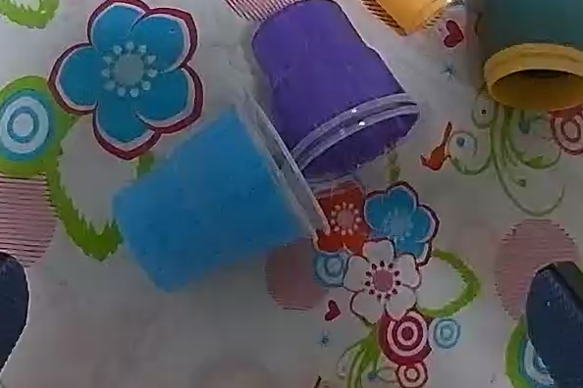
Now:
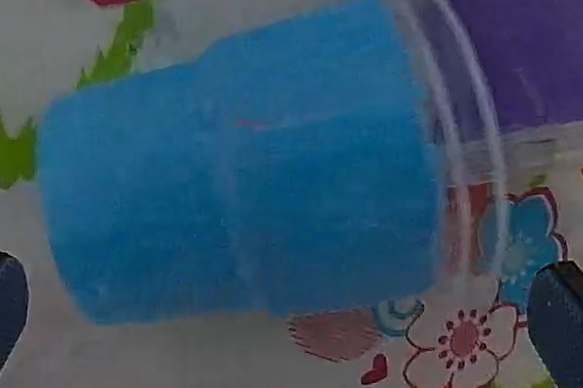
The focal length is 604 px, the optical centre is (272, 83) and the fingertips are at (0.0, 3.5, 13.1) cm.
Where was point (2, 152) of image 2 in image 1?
[96, 242]
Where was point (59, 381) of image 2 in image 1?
[151, 357]
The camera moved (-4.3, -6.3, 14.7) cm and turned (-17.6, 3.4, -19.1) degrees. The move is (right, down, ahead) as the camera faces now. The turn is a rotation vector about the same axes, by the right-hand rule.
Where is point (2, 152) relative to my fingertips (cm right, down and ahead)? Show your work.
Match in image 1: (96, 242)
Lens distortion: large, but it mostly cancels out here
Without the rotation = (96, 242) rotated by (17.6, -3.4, 19.1) degrees = (48, -15)
Shift in y = -15 - 152 = -167 px
Pixels from centre = -15 - 83 = -98 px
Depth = (focal length · move down - pixels from centre · move ahead) / shift = (604 · (-6.3) - (-98) · 14.7) / (-167) = (-3805.2 - (-1440.6)) / (-167) = -2364.6 / (-167) = 14.2 cm
Right of the camera ≈ -6.9 cm
Down from the camera ≈ 1.7 cm
From the fingertips = (right, down, depth) - fingertips = (-6.9, 1.7, 14.2) - (0.0, 3.5, 13.1) = (-6.9, -1.8, 1.1) cm
Is that point where the fingertips would close? no
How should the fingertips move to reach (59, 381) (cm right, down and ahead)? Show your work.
Match in image 1: (151, 357)
Lens distortion: large, but it mostly cancels out here
Without the rotation = (151, 357) rotated by (17.6, -3.4, 19.1) degrees = (75, 105)
Shift in y = 105 - 381 = -276 px
Pixels from centre = 105 - 83 = 22 px
Depth = (focal length · move down - pixels from centre · move ahead) / shift = (604 · (-6.3) - 22 · 14.7) / (-276) = (-3805.2 - 323.4) / (-276) = -4128.6 / (-276) = 15.0 cm
Right of the camera ≈ -6.1 cm
Down from the camera ≈ 8.5 cm
From the fingertips = (right, down, depth) - fingertips = (-6.1, 8.5, 15.0) - (0.0, 3.5, 13.1) = (-6.1, 5.0, 1.9) cm
Is that point where the fingertips would close? no
